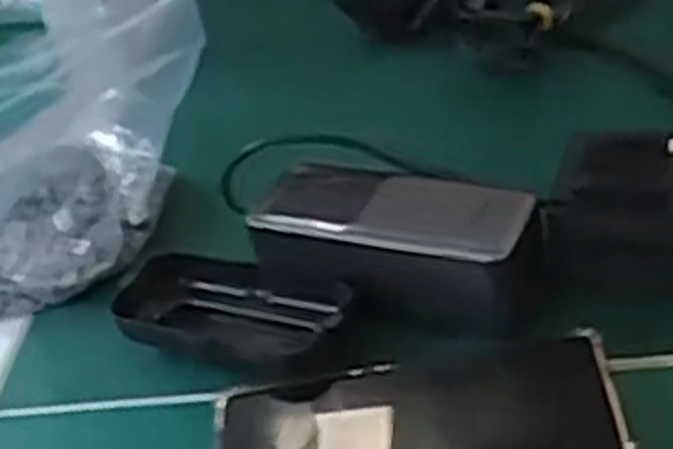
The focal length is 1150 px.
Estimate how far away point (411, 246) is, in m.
0.509
